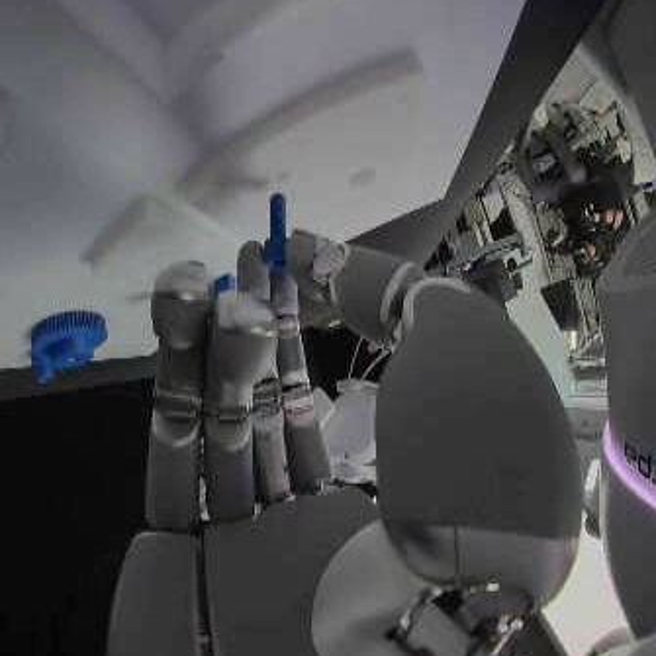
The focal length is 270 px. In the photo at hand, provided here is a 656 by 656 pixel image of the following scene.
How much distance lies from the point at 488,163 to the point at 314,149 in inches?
7.05

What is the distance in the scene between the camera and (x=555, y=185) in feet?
4.900

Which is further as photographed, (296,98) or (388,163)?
(388,163)

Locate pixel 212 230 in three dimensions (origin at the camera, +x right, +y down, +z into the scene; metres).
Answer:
(-0.066, -0.045, 0.137)

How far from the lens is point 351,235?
238 mm

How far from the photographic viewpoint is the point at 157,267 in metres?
0.144

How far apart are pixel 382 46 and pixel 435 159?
10.4 cm

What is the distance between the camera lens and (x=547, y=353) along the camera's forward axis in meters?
2.482

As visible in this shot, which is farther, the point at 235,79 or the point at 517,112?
the point at 517,112

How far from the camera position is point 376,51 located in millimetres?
74

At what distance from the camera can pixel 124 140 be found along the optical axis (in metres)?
0.066

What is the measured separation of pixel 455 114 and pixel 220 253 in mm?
161

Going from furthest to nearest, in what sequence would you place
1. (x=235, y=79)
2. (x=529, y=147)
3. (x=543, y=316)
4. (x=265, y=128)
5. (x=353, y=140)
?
(x=543, y=316) > (x=529, y=147) > (x=353, y=140) > (x=265, y=128) > (x=235, y=79)

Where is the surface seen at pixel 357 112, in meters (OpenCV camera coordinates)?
(0.012, -0.075, 0.098)

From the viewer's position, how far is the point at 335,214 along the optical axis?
183mm

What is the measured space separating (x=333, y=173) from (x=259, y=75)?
2.72 inches

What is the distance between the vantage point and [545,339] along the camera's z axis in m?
2.482

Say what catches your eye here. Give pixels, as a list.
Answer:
- slim blue plastic peg (277, 232)
